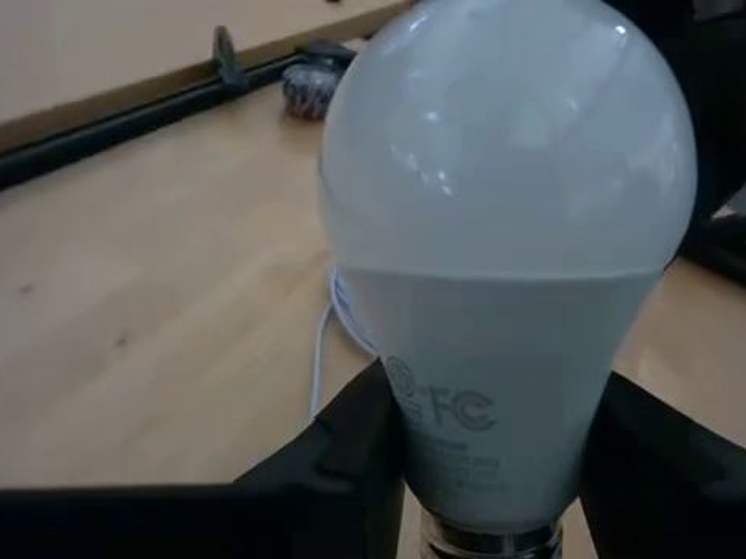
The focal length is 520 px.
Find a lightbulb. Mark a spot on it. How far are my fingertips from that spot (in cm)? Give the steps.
Where the fingertips would meet: at (486, 379), depth ≈ 11.0 cm
Lightbulb: at (507, 159), depth ≈ 5.9 cm
Ahead = object depth - fingertip depth = 5.9 - 11.0 = -5.1 cm
Right of the fingertips ≈ -0.2 cm
Down from the fingertips ≈ -3.4 cm
Straight-line distance = √(ahead² + right² + down²) = √((-5.1)² + (-0.2)² + (-3.4)²) = 6.1 cm
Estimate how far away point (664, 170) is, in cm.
6.2
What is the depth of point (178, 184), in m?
0.420
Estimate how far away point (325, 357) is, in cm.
33.9
